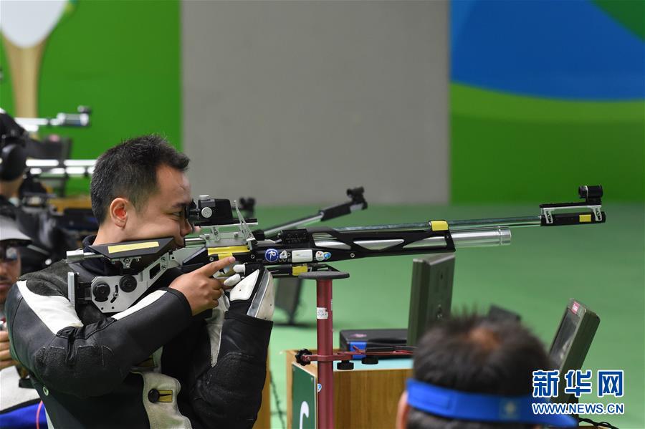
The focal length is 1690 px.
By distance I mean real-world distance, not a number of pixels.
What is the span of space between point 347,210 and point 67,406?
236 centimetres

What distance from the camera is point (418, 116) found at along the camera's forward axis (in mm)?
25297

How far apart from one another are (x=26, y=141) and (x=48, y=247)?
0.55 m

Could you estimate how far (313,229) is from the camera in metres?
4.11

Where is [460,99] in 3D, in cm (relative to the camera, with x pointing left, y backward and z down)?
(-207, -2533, -173)

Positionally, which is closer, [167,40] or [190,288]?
[190,288]

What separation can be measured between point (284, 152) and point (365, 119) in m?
1.33

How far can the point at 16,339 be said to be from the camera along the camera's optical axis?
134 inches

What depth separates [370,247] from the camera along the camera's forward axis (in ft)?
13.7

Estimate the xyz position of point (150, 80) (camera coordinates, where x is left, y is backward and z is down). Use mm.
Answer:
(2438, -23859, -1895)

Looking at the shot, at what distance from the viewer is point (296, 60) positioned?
2462 cm

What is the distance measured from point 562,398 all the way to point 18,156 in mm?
4283

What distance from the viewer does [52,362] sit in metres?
3.19

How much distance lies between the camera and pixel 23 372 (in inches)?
193

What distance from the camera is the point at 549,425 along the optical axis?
76.2 inches

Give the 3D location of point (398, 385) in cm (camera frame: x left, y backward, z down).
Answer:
(-22, -486, 49)

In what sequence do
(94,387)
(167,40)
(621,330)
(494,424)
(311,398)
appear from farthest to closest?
(167,40) → (621,330) → (311,398) → (94,387) → (494,424)

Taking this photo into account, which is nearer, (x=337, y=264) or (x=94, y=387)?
(x=94, y=387)

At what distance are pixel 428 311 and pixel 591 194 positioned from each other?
994 mm

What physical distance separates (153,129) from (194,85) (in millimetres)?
878

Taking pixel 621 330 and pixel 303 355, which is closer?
pixel 303 355

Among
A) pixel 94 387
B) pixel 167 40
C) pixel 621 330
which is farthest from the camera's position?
pixel 167 40

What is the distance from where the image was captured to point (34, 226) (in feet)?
27.6
